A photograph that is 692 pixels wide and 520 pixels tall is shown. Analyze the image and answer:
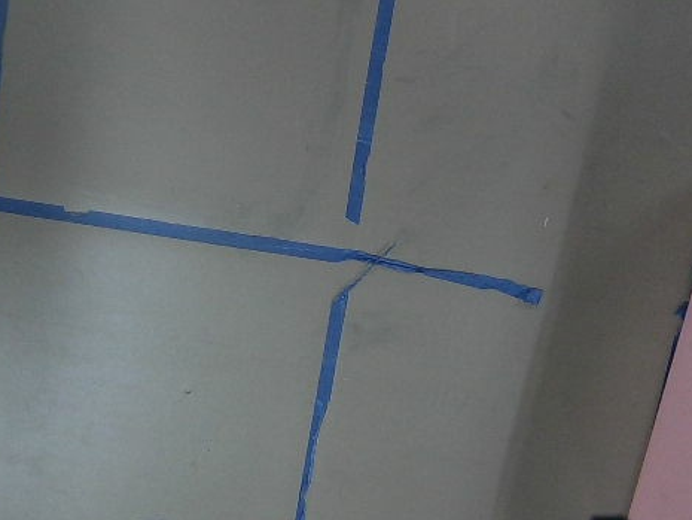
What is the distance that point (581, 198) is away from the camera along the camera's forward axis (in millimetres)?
465

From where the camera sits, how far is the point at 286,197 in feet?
1.49

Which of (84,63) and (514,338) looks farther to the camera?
(514,338)

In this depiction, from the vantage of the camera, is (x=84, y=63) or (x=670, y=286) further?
(x=670, y=286)

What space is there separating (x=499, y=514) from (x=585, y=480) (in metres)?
0.07

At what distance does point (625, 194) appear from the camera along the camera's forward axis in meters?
0.47

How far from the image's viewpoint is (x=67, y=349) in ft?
1.50

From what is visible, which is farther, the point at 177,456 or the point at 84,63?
the point at 177,456

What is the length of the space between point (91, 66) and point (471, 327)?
30.1 centimetres

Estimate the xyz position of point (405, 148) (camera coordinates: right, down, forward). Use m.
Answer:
(0.039, -0.073, 0.456)

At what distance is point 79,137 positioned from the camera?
1.456ft

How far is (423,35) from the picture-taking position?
449 mm

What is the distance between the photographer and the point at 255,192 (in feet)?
1.49

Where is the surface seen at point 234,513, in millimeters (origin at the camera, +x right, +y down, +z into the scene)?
(-78, 177, 474)

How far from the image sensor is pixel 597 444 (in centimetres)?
48.3

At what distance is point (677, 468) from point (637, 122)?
22.3cm

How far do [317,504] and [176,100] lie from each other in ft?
0.95

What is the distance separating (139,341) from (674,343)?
1.196ft

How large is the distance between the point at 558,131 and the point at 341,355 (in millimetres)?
205

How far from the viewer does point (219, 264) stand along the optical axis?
0.46m

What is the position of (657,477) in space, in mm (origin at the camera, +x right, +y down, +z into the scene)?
(205, 144, 458)
